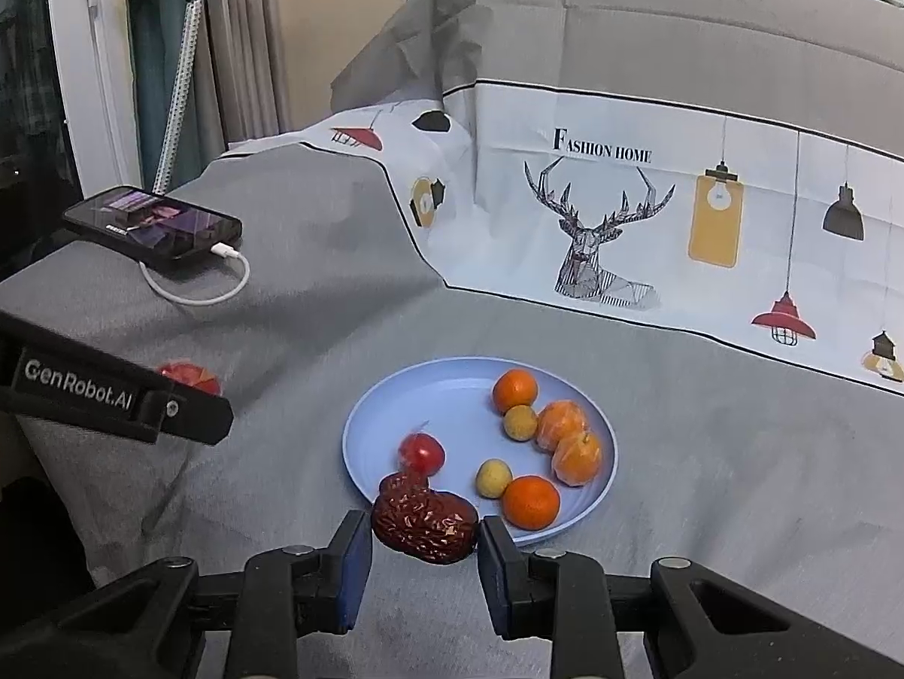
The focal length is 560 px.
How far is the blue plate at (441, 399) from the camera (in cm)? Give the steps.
Physical span ≈ 19.9 cm
Edge pixels: (355, 405), (612, 481)
Span in pixels = sqrt((612 - 355)^2 + (481 - 405)^2) = 268 px
Depth = focal length * physical span / span in pixels = 560 * 19.9 / 268 = 41.6 cm
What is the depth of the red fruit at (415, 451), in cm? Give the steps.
Physical span ≈ 3.4 cm
Edge pixels: (400, 443), (443, 465)
Span in pixels = sqrt((443 - 400)^2 + (465 - 443)^2) = 48 px
Depth = focal length * physical span / span in pixels = 560 * 3.4 / 48 = 39.7 cm
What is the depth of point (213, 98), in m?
0.844
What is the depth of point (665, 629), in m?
0.077
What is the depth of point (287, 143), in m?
0.571
